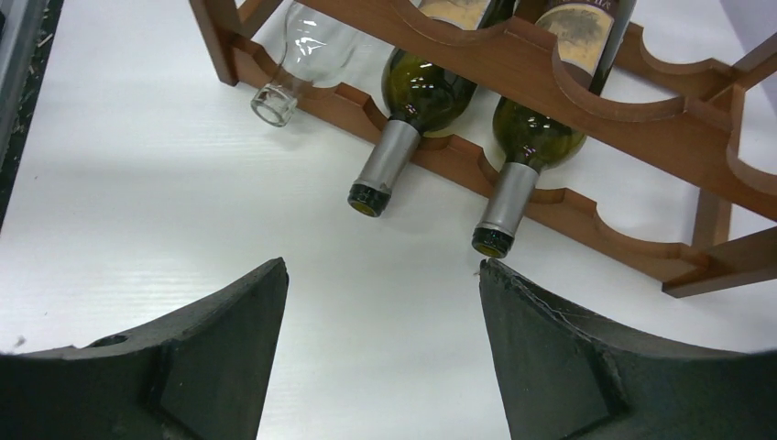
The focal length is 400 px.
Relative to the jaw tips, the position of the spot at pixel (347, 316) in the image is lower.
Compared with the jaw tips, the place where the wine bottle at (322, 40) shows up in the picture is higher.
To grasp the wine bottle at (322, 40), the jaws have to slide left.
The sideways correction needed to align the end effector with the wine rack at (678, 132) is 15 cm right.
